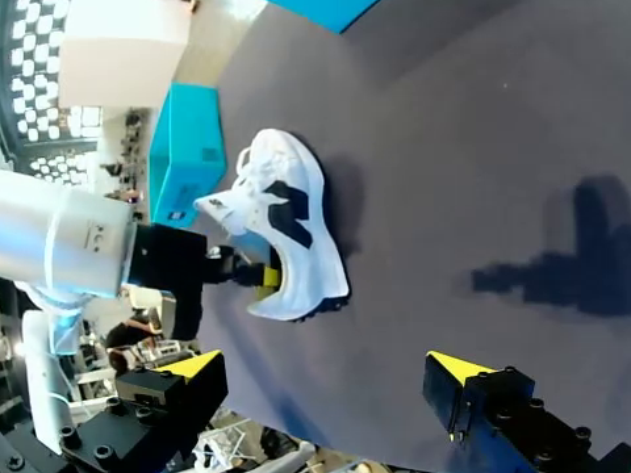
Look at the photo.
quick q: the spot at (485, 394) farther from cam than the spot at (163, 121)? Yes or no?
No
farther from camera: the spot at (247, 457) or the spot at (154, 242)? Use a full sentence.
Of the spot at (247, 457) and the spot at (154, 242), the one sitting further away is the spot at (247, 457).
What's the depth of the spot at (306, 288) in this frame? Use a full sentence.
From where the picture was taken, the spot at (306, 288) is about 0.324 m away.
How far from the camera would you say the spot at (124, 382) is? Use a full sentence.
The range from the camera to the spot at (124, 382) is 0.063 m.
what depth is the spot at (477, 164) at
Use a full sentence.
The estimated depth of the spot at (477, 164) from the camera is 0.226 m.
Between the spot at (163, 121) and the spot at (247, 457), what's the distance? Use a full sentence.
The distance of the spot at (163, 121) from the spot at (247, 457) is about 3.899 m.
